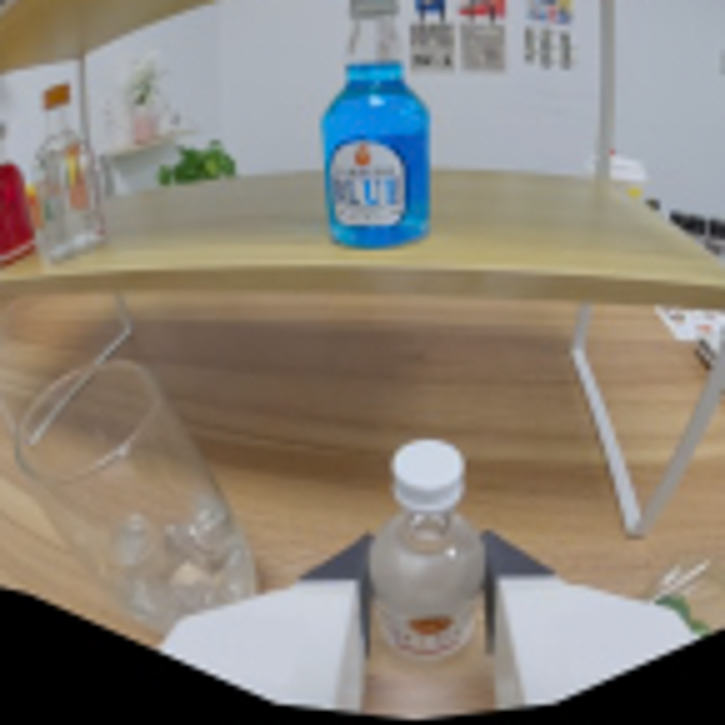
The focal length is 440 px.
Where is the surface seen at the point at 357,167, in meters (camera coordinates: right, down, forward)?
(-0.003, -0.065, 0.137)

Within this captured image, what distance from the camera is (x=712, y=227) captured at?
0.464m

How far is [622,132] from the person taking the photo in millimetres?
1489

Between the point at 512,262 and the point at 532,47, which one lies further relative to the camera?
the point at 532,47

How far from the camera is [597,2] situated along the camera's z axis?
1.165 metres

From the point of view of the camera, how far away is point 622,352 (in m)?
0.354

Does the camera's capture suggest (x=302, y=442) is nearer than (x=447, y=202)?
No

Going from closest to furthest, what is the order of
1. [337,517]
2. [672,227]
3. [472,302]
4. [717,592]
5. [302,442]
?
1. [717,592]
2. [672,227]
3. [337,517]
4. [302,442]
5. [472,302]

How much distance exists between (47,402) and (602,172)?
360 millimetres

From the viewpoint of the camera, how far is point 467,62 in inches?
58.37

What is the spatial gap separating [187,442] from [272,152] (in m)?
2.054

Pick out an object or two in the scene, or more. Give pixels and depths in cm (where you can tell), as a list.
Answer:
- clear glass [117, 477]
- wooden shelf [507, 242]: 15.5 cm
- tabletop [357, 392]: 34.3 cm
- blue bottle [377, 152]: 13.3 cm
- small clear bottle [427, 572]

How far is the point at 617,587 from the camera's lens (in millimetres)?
180

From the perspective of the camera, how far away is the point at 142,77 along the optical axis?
1077 millimetres

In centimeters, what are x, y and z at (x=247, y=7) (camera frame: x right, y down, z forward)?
(-61.0, -162.9, 147.8)

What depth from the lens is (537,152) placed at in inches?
64.62

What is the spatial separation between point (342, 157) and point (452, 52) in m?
1.848

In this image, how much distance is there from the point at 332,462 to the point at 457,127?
1.798 metres
